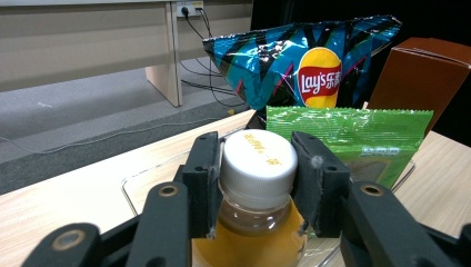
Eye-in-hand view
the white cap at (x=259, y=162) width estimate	0.026 m
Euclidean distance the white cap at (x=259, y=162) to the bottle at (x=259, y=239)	0.027 m
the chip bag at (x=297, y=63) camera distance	0.193 m
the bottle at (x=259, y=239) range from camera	0.085 m
